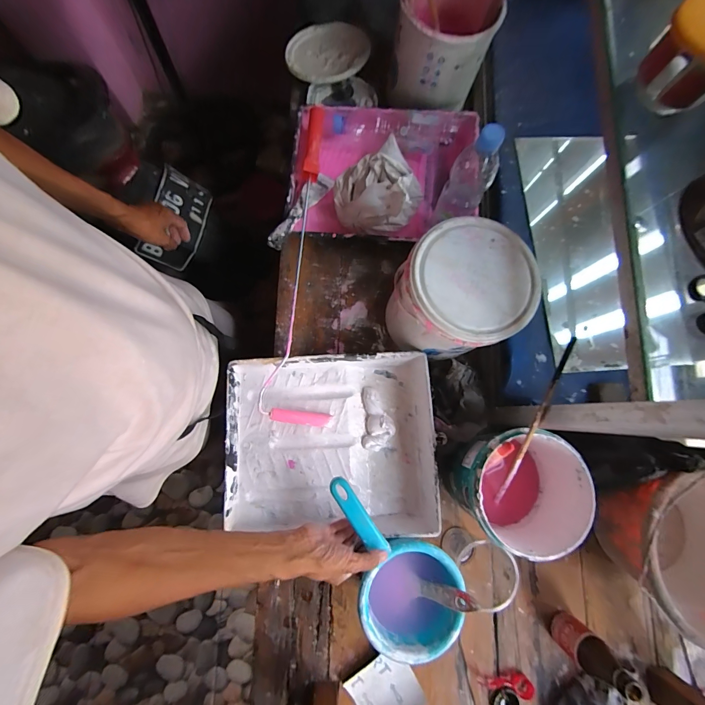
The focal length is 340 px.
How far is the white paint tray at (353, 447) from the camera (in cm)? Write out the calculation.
Opposite edges: (224, 445), (434, 445)
Actual span: about 35.3 cm
Apparent span = 434 - 224 = 210 px
Distance from the camera = focal length * actual span / apparent span = 340 * 35.3 / 210 = 57.2 cm
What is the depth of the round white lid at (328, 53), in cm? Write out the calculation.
Opposite edges: (284, 52), (370, 52)
Actual span: about 18.4 cm
Apparent span = 370 - 284 = 86 px
Distance from the camera = focal length * actual span / apparent span = 340 * 18.4 / 86 = 72.7 cm
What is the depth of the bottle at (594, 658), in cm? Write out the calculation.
Opposite edges: (552, 616), (651, 704)
Actual span: about 19.9 cm
Apparent span = sqrt((651 - 552)^2 + (704 - 616)^2) = 132 px
Distance from the camera = focal length * actual span / apparent span = 340 * 19.9 / 132 = 51.3 cm
